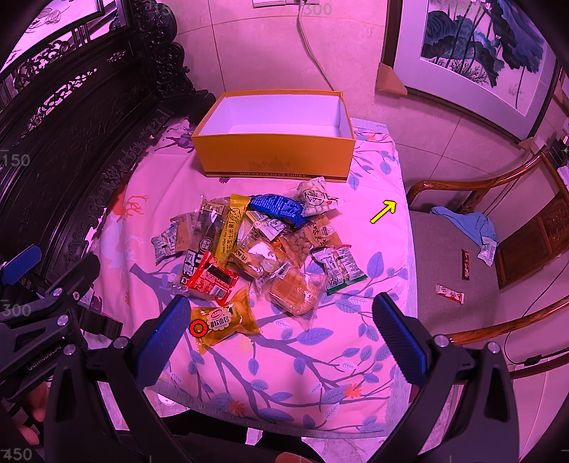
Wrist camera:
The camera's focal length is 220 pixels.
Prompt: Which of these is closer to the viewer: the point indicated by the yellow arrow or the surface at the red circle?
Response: The surface at the red circle.

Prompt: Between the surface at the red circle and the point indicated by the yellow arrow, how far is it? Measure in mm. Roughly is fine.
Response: Straight line: 438 mm.

